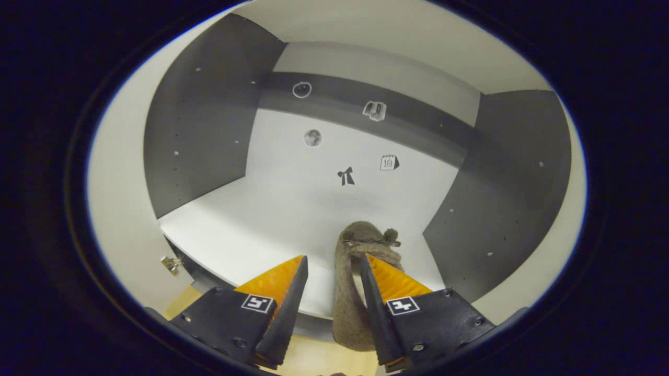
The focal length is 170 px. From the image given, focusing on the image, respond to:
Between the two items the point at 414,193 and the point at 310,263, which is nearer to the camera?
the point at 310,263

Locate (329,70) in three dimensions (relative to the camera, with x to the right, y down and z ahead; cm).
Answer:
(-1.2, -29.2, 26.7)

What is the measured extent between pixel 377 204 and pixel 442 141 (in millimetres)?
211

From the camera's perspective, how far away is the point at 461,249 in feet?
0.664

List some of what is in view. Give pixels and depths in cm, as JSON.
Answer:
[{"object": "bow", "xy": [345, 176], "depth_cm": 35.0}, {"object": "book-like icon", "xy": [374, 110], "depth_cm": 28.8}, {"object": "calendar icon", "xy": [389, 162], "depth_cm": 32.2}, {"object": "moon-like disc", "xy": [312, 138], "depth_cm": 33.2}]

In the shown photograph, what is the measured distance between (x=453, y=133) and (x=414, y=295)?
13.69 inches

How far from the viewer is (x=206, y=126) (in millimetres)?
205

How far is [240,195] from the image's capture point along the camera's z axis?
1.044ft

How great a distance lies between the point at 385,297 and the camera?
0.079 meters

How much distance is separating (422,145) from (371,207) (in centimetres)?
18.5

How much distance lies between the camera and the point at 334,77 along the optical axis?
0.272 metres

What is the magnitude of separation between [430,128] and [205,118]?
420mm

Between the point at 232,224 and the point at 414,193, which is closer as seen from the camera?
the point at 232,224

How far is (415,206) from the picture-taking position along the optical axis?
0.344 metres

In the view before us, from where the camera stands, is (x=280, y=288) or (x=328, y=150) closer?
(x=280, y=288)

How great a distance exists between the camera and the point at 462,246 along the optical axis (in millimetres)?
201

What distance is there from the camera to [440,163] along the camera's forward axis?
0.298m

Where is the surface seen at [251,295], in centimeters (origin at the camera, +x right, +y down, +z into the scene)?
(-4.6, 6.5, 6.7)
